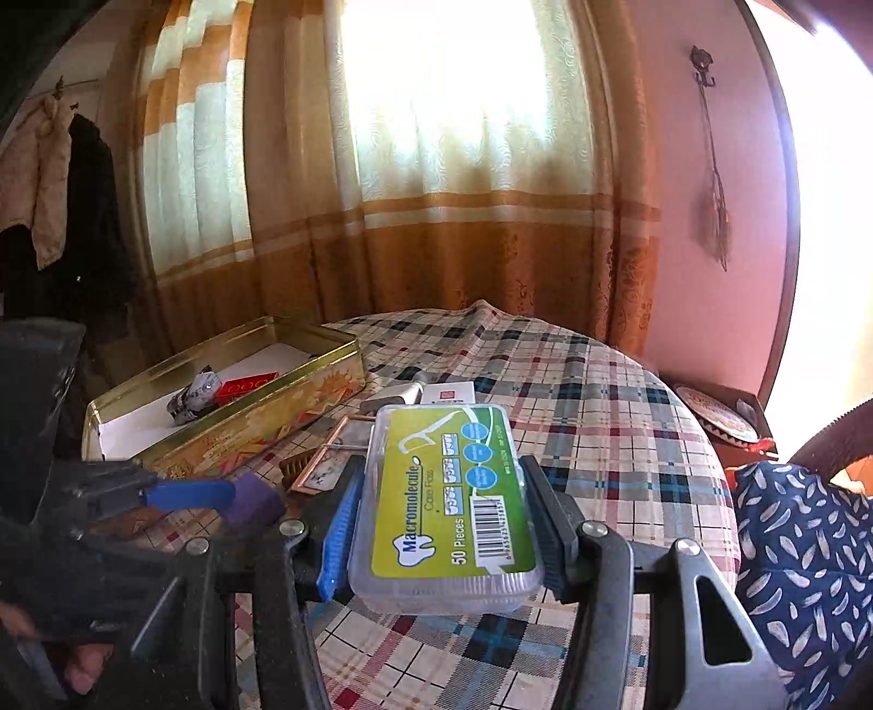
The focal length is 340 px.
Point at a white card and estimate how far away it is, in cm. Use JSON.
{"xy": [450, 392], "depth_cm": 25.4}
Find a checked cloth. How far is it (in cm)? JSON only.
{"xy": [614, 439], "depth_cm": 21.1}
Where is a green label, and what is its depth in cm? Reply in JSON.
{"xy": [450, 516], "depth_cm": 8.7}
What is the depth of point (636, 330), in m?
0.580
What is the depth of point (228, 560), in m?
0.062
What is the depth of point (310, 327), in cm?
35.9
